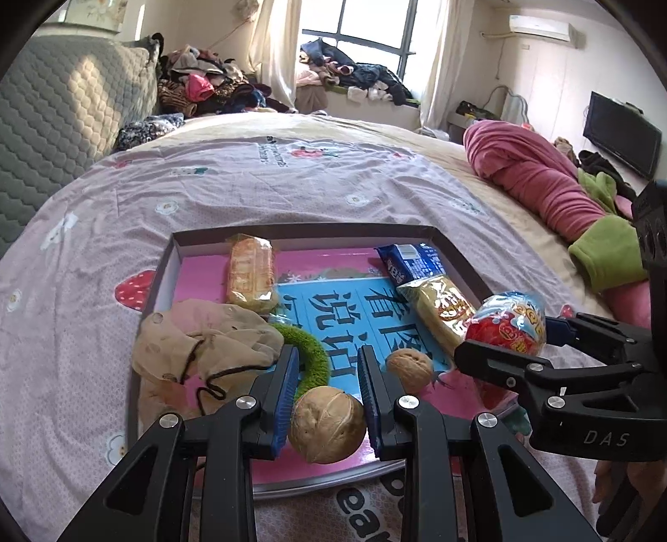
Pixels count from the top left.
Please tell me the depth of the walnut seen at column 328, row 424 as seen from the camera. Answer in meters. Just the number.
0.084
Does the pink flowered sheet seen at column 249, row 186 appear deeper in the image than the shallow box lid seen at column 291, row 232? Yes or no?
yes
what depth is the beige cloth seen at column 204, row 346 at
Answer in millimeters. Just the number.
109
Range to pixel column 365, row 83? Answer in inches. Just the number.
84.4
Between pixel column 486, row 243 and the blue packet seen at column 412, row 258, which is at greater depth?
pixel column 486, row 243
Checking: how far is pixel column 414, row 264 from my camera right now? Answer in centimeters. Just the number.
24.8
